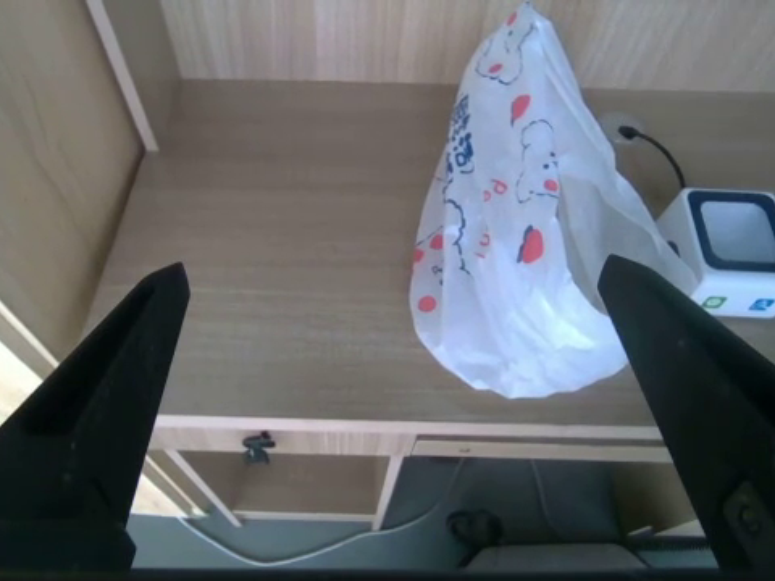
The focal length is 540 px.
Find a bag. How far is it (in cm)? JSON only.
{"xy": [533, 210], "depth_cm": 40.7}
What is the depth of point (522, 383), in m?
0.43
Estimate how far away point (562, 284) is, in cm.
37.5
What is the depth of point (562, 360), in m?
0.41
